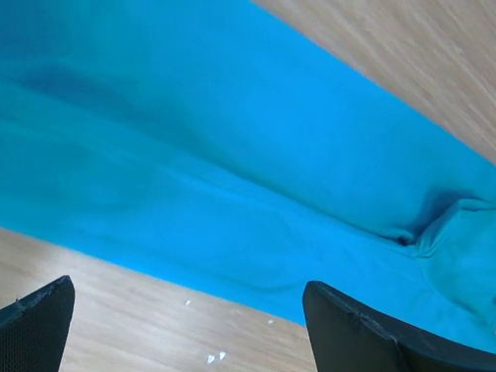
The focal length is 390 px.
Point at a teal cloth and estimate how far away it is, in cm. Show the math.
Position in the image: (183, 142)
Opposite edges: (187, 285), (274, 18)
Apparent size = √((274 - 187)² + (285 - 18)²) = 281 px
Actual size ≈ 20.4 cm
Distance = focal length × actual size / apparent size = 390 × 20.4 / 281 = 28.3 cm
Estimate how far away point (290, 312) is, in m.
0.340
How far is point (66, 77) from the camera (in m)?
0.237
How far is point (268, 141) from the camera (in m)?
0.291
